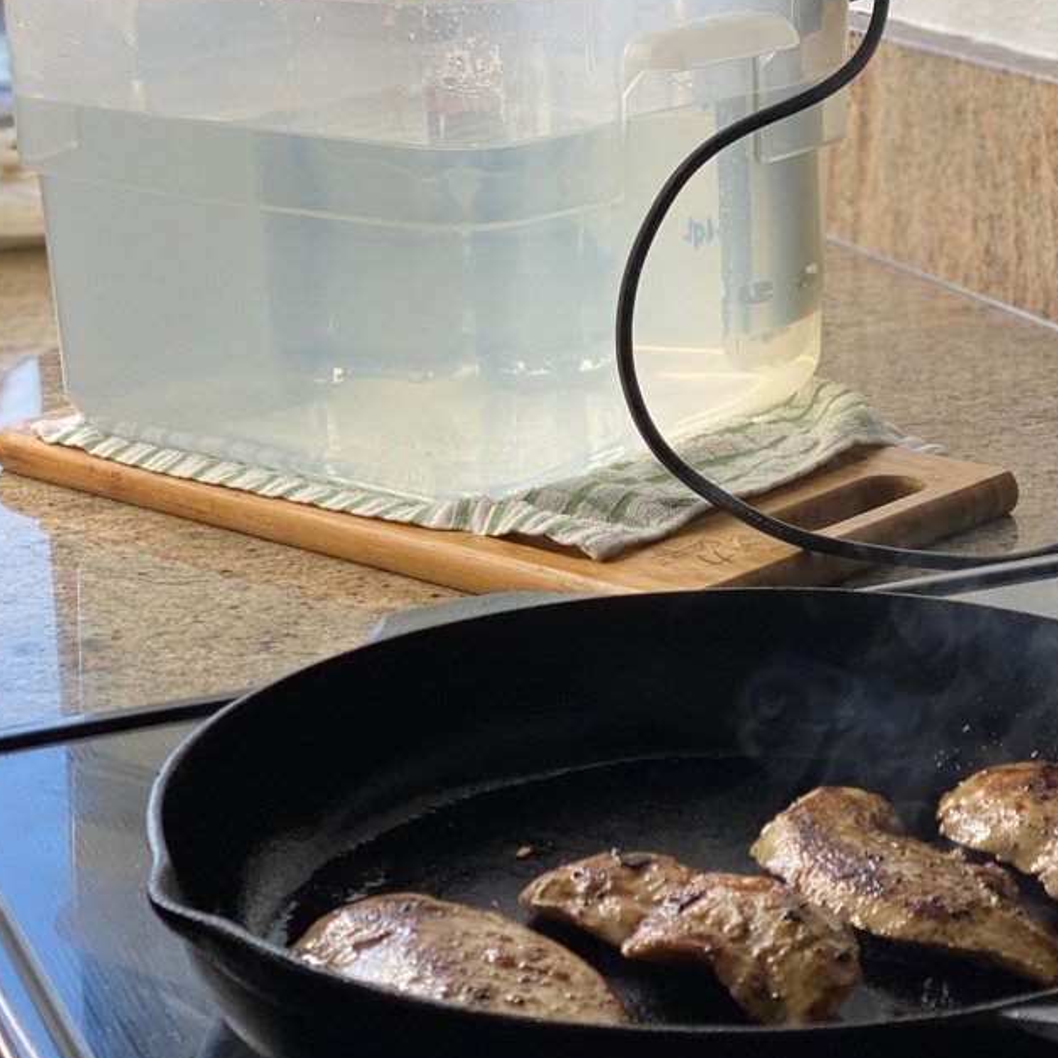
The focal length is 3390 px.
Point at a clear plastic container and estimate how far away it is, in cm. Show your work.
Position in the image: (419, 191)
Opposite edges: (24, 161), (814, 196)
Size in pixels = sqrt((814 - 24)**2 + (196 - 161)**2) = 791 px
True size ~ 29.2 cm
Distance = focal length * true size / size in pixels = 3390 * 29.2 / 791 = 125.1 cm
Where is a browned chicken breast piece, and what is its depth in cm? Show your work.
Position in the image: (709, 928)
Opposite edges: (544, 874), (854, 981)
Size in pixels = sqrt((854 - 544)**2 + (981 - 874)**2) = 328 px
True size ~ 8.7 cm
Distance = focal length * true size / size in pixels = 3390 * 8.7 / 328 = 89.9 cm
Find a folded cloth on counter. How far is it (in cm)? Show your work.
Position in the image: (574, 498)
Opposite edges: (39, 437), (932, 449)
Size in pixels = sqrt((932 - 39)**2 + (449 - 437)**2) = 893 px
True size ~ 33.1 cm
Distance = focal length * true size / size in pixels = 3390 * 33.1 / 893 = 125.7 cm
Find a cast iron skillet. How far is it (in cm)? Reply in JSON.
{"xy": [697, 792], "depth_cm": 101.4}
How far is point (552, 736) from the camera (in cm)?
103.1
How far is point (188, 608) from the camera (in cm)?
118.0
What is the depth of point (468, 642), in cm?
101.7
